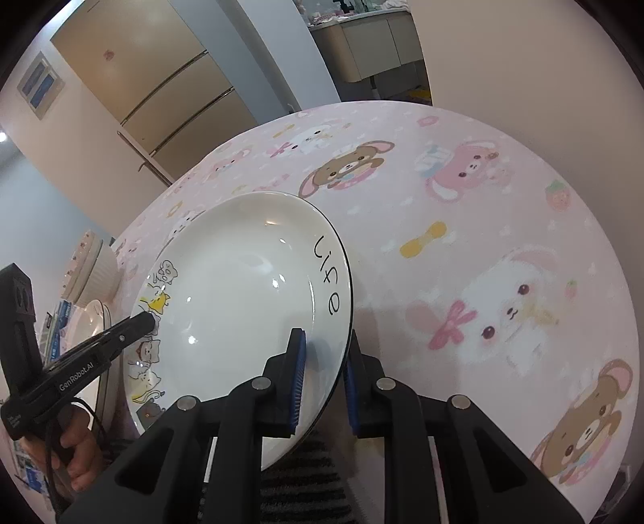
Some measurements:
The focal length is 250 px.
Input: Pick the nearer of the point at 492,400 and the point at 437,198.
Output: The point at 492,400.
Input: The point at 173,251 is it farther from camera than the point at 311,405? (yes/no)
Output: Yes.
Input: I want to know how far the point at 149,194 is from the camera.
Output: 1392 mm.
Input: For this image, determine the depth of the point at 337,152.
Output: 228 mm.
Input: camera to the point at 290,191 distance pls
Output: 221 mm.
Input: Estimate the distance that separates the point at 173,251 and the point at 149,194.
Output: 1716 mm.
